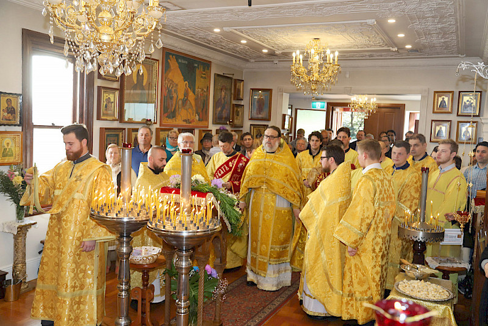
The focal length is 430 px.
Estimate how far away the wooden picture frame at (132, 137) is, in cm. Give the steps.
Opposite edges: (133, 128), (132, 146)
Actual span ≈ 37.1 cm
Apparent span = √((133 − 132)² + (146 − 128)²) = 18 px
Depth = focal length × actual span ÷ apparent span = 430 × 37.1 ÷ 18 = 886.3 cm
